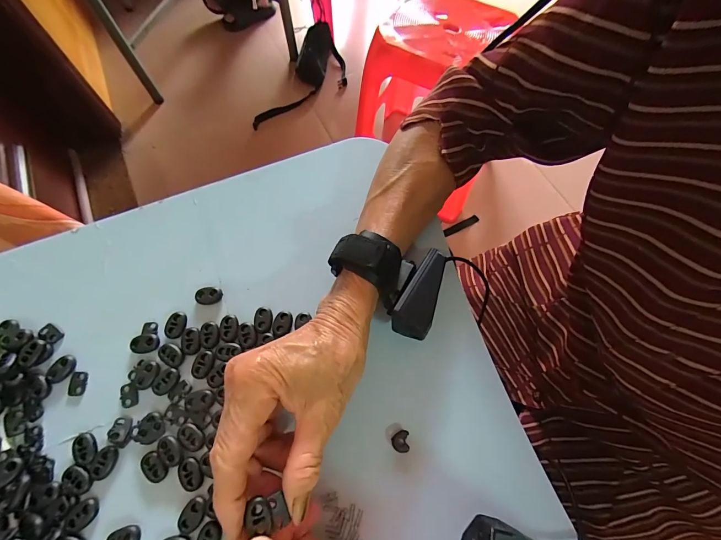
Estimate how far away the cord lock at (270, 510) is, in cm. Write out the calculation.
Edges: (243, 521), (288, 508)
Real span: about 2.5 cm
Span in pixels = sqrt((288 - 243)^2 + (521 - 508)^2) = 47 px
Focal length: about 350 px
Distance = focal length * real span / span in pixels = 350 * 2.5 / 47 = 18.6 cm
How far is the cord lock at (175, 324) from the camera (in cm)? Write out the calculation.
Edges: (175, 312), (175, 338)
Real span: about 2.2 cm
Span in pixels = 338 - 312 = 26 px
Distance = focal length * real span / span in pixels = 350 * 2.2 / 26 = 29.6 cm
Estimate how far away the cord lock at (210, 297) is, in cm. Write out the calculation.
Edges: (194, 295), (222, 295)
Real span: about 2.4 cm
Span in pixels = 222 - 194 = 28 px
Distance = focal length * real span / span in pixels = 350 * 2.4 / 28 = 30.0 cm
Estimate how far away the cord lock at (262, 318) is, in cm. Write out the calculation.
Edges: (263, 307), (263, 333)
Real span: about 2.2 cm
Span in pixels = 333 - 307 = 26 px
Distance = focal length * real span / span in pixels = 350 * 2.2 / 26 = 29.6 cm
